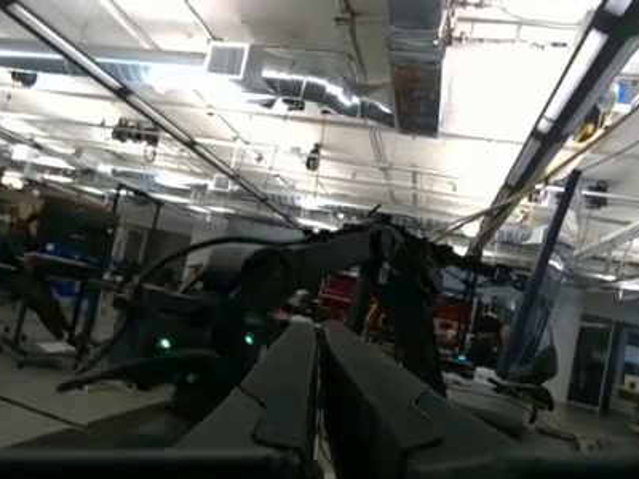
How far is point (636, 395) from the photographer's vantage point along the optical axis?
14.587 feet

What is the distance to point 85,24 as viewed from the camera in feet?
12.131

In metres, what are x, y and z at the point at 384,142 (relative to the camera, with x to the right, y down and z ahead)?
(0.568, -0.866, 4.758)

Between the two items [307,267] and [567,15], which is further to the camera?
[567,15]

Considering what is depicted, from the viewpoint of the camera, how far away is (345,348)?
0.090 metres

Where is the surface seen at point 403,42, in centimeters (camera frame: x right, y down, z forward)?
(43.8, -104.8, 282.9)

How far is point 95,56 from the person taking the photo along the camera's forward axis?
3.734m

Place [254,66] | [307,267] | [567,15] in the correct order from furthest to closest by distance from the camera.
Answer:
[254,66] → [567,15] → [307,267]

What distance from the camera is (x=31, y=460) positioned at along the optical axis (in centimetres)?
3.3

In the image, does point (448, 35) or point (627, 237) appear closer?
point (448, 35)

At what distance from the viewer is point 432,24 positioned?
8.689 ft

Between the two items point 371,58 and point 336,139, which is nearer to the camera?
point 371,58

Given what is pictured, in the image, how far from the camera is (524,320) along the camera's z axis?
4.357ft

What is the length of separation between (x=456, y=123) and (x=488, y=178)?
1.061 m

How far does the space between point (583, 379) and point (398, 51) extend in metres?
3.286

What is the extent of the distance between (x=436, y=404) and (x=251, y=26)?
3.715 m

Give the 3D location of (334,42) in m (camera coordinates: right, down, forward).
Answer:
(0.091, -1.304, 3.481)

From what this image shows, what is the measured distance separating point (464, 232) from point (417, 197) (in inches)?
24.58

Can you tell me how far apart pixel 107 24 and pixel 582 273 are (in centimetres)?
449.4

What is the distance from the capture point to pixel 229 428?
6.1cm

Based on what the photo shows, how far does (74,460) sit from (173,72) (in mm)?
4031

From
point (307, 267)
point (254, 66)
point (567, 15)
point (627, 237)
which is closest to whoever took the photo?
point (307, 267)

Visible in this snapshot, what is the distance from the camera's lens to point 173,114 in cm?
485.5
